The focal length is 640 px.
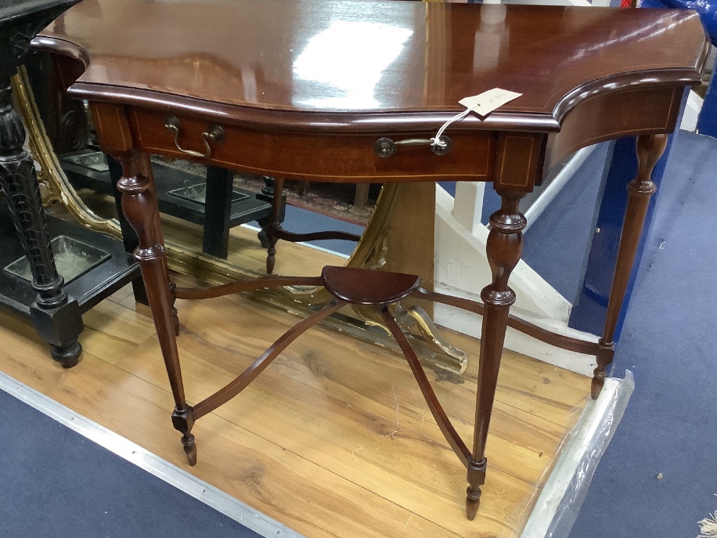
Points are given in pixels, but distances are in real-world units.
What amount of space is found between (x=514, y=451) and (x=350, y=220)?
0.67m

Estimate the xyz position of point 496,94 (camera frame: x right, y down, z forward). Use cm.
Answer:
(17, -21, 79)

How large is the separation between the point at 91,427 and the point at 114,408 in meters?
0.07

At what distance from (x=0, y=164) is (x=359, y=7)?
75 centimetres

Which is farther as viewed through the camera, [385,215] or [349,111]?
[385,215]

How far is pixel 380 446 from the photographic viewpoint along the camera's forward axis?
4.33 ft

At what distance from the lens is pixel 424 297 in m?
1.33

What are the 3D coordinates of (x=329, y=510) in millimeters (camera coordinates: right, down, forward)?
(-55, 448, 1195)

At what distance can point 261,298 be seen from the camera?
1.71 m

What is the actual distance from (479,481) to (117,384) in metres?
0.84

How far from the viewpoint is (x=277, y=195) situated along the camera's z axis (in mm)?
1682

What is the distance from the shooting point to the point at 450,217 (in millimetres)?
1538

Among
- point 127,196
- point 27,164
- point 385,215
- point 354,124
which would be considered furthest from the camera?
point 385,215

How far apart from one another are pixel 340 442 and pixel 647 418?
0.66 meters

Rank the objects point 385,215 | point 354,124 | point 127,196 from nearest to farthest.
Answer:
point 354,124
point 127,196
point 385,215

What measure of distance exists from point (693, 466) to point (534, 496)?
13.4 inches

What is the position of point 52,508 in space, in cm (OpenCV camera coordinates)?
(-57, 45, 120)

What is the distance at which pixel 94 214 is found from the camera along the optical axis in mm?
1898

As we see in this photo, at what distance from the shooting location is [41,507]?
3.94 feet

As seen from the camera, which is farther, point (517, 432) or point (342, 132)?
point (517, 432)

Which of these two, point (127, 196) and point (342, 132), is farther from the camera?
point (127, 196)

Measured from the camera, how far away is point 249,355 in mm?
1551

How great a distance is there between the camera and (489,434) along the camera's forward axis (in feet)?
4.42
